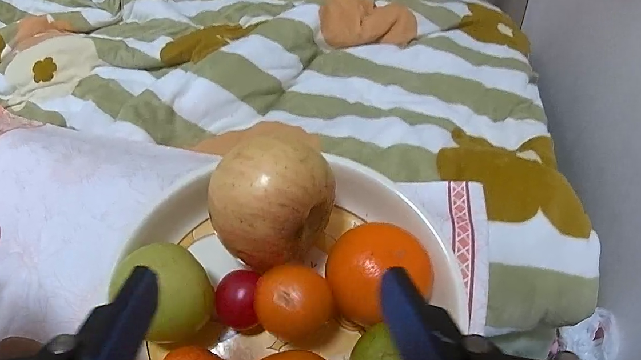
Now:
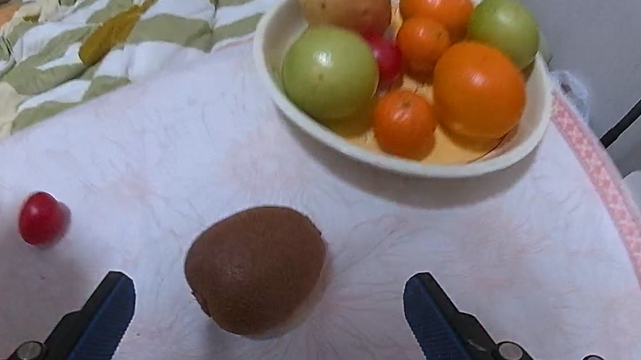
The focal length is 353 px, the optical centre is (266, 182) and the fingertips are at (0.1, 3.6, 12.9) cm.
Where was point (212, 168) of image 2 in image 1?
[74, 286]
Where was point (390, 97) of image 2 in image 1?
[185, 355]
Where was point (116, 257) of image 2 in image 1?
out of view
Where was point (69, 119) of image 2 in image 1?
[41, 158]
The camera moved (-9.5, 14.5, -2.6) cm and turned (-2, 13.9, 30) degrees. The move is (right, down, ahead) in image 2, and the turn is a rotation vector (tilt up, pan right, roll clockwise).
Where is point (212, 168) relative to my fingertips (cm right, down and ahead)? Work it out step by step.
Match in image 1: (74, 286)
Lens distortion: too large to triangulate
Estimated depth ~ 20.9 cm
Right of the camera = (x - centre x) * depth / focal length = (212 - 266) * 20.9 / 353 = -3.2 cm
Down from the camera = (y - centre y) * depth / focal length = (168 - 182) * 20.9 / 353 = -0.8 cm
From the fingertips = (right, down, depth) - fingertips = (-3.2, -0.8, 20.9) - (0.1, 3.6, 12.9) = (-3.3, -4.4, 8.0) cm
Between the fingers? no
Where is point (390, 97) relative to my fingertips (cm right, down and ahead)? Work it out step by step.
Match in image 1: (185, 355)
Lens distortion: too large to triangulate
Estimated depth ~ 17.4 cm
Right of the camera ~ 6.6 cm
Down from the camera ~ -4.5 cm
From the fingertips = (right, down, depth) - fingertips = (6.6, -4.5, 17.4) - (0.1, 3.6, 12.9) = (6.5, -8.1, 4.5) cm
Between the fingers? no
